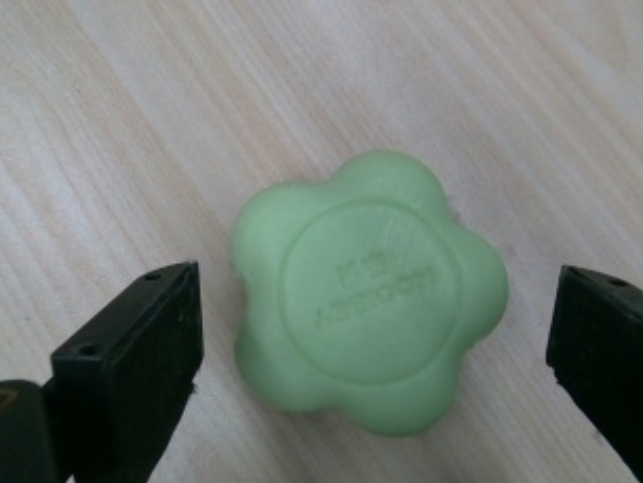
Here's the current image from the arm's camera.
Operator: Do you know how wide the green soap is?
Robot: about 5.7 cm
